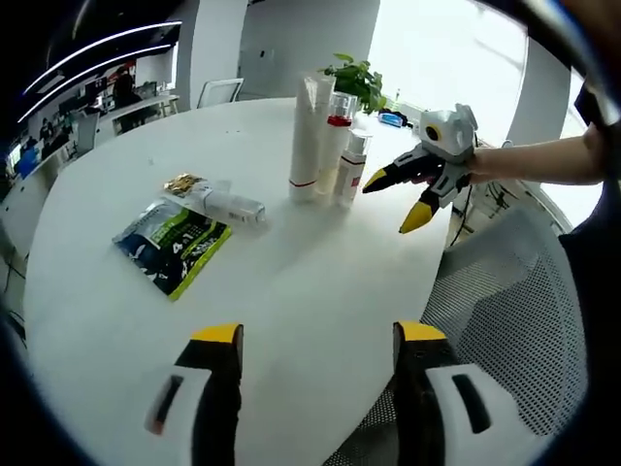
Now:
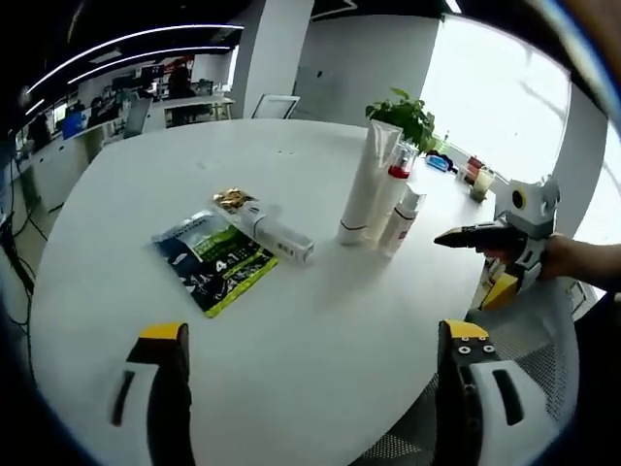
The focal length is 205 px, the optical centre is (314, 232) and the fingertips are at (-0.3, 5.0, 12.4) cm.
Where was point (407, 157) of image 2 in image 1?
[346, 105]
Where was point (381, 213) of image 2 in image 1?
[329, 164]
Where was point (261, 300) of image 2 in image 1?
[220, 273]
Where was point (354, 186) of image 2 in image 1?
[295, 143]
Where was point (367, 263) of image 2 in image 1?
[324, 217]
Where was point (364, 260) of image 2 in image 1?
[321, 214]
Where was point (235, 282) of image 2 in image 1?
[193, 261]
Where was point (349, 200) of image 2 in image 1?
[293, 157]
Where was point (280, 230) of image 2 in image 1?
[228, 199]
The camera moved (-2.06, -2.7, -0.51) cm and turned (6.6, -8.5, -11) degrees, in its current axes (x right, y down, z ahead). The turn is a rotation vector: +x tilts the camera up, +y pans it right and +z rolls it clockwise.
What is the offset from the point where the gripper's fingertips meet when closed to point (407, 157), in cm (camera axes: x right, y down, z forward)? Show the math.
In image 1: (346, 105)
Lens distortion: too large to triangulate
Estimated depth ≈ 26.0 cm
Right of the camera ≈ 13.3 cm
Down from the camera ≈ -10.7 cm
From the fingertips = (right, down, depth) − fingertips = (13.3, -10.7, 26.0) − (-0.3, 5.0, 12.4) = (13.6, -15.7, 13.6) cm
Would closing now pinch that exact spot? no
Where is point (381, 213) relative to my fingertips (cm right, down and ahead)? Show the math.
In image 1: (329, 164)
Lens distortion: too large to triangulate
Estimated depth ≈ 30.8 cm
Right of the camera ≈ 10.5 cm
Down from the camera ≈ -3.0 cm
From the fingertips = (right, down, depth) − fingertips = (10.5, -3.0, 30.8) − (-0.3, 5.0, 12.4) = (10.8, -8.0, 18.4) cm
Would closing now pinch that exact spot? no
